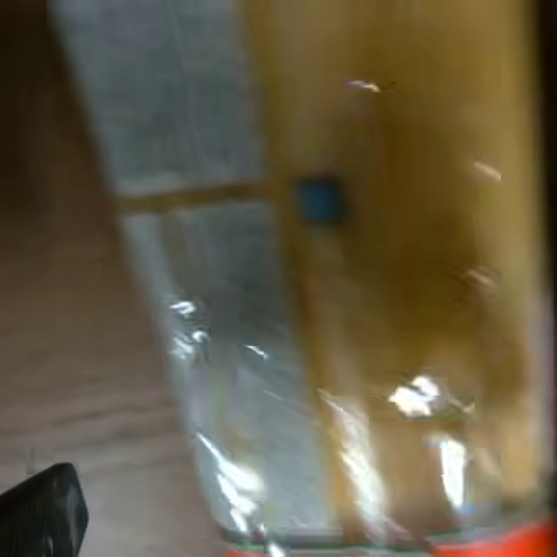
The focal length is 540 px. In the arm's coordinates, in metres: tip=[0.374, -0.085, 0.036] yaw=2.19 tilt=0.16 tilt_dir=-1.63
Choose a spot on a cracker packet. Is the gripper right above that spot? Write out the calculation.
Cracker packet: pixel (376, 313)
Where the gripper would land: (347, 438)
Offset right in the image ≈ 0.005 m
Offset up in the image ≈ 0.027 m
Image right, in the arm's axes = (cos(yaw), sin(yaw)) = (cos(2.19), sin(2.19)) = (-0.580, 0.814)
Image up, in the arm's axes = (-sin(yaw), cos(yaw)) = (-0.814, -0.580)
Move = offset right · image right + offset up · image up = 0.005 · (-0.580, 0.814) + 0.027 · (-0.814, -0.580) = (-0.025, -0.012) m
Goal = tip + move = (0.374, -0.085) + (-0.025, -0.012) = (0.349, -0.097) m
Distance to move = √((-0.025)² + (-0.012)²) = 0.028 m
Lined up (within 0.02 m)? 0.028 ≥ 0.02, so no
